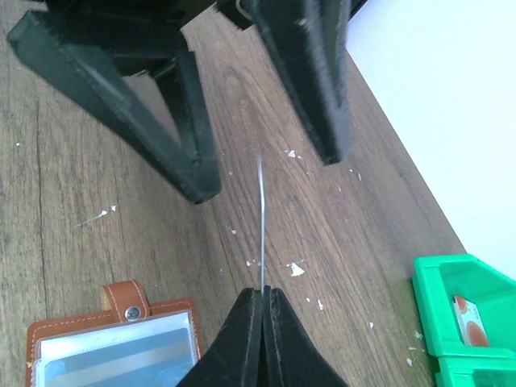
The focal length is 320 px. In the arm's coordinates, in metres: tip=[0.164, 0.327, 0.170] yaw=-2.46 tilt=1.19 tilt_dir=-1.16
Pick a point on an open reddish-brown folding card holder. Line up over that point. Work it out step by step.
Open reddish-brown folding card holder: pixel (113, 347)
Spot straight below the gripper: (128, 372)
Gap right in the picture ≈ -0.013 m
Gap up in the picture ≈ 0.012 m
Picture right, in the arm's axes = (cos(yaw), sin(yaw)) = (cos(-2.46), sin(-2.46)) = (-0.777, -0.630)
Picture up, in the arm's axes = (-sin(yaw), cos(yaw)) = (0.630, -0.777)
Move = gap right * picture right + gap up * picture up = -0.013 * (-0.777, -0.630) + 0.012 * (0.630, -0.777) = (0.018, -0.001) m
Target = tip + move = (0.164, 0.327) + (0.018, -0.001) = (0.182, 0.326) m
Distance to move = sqrt(0.018^2 + (-0.001)^2) = 0.018 m
Lined up already (within 0.02 m)? 0.018 < 0.02, so yes
